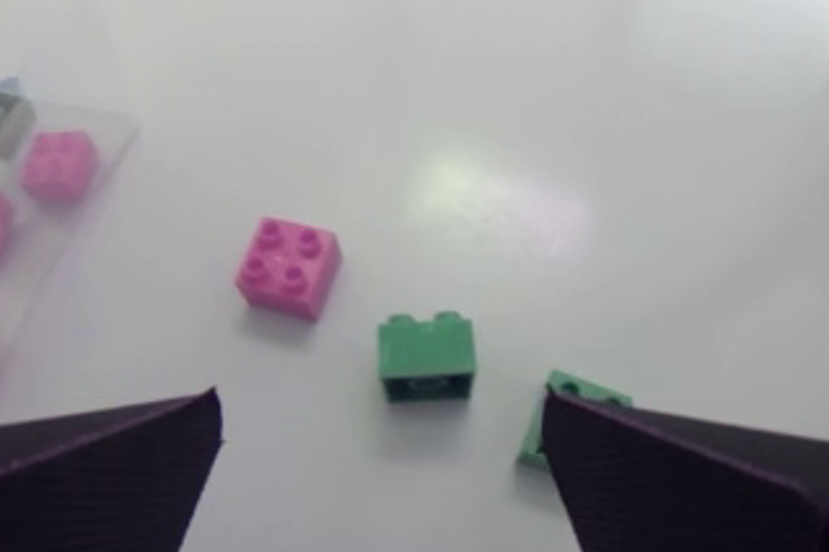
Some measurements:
- the green brick at (x=423, y=345) width across: 3cm.
- the pink brick at (x=286, y=273) breadth: 3cm.
- nearer to lens (the green brick at (x=423, y=345) / the pink brick at (x=286, y=273)): The green brick.
- 3D distance between the green brick at (x=423, y=345) and the pink brick at (x=286, y=273): 6cm.
